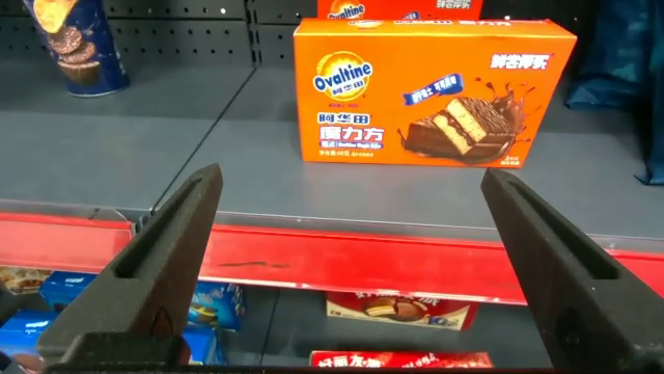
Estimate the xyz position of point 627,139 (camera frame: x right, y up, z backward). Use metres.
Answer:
(0.271, 0.042, -0.306)

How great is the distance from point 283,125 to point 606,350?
0.298 m

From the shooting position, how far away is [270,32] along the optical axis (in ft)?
1.424

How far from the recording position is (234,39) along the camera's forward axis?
1.451 ft

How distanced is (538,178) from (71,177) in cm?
36.7

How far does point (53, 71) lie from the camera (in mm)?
443

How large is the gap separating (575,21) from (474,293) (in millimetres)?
375

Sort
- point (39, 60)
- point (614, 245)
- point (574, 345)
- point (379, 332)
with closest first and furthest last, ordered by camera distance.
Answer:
point (574, 345)
point (614, 245)
point (39, 60)
point (379, 332)

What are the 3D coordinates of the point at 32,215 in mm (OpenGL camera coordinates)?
(-215, -21, -243)

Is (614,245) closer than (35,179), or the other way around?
(614,245)

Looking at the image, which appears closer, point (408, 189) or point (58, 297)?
point (408, 189)

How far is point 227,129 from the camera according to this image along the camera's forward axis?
325mm

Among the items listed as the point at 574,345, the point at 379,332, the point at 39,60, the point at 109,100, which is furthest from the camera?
the point at 379,332

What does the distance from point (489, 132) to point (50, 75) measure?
0.519 m

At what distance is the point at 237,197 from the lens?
24.7 centimetres

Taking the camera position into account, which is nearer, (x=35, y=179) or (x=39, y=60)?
(x=35, y=179)

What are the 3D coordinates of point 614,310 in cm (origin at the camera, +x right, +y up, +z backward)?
(5.7, -2.5, -6.8)

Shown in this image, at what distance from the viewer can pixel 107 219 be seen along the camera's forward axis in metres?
0.241

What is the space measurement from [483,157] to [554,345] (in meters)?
0.200

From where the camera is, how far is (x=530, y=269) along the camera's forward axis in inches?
3.68

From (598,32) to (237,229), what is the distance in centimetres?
41.0

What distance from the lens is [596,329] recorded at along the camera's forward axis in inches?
2.73

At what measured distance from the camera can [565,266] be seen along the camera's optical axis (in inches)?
3.11
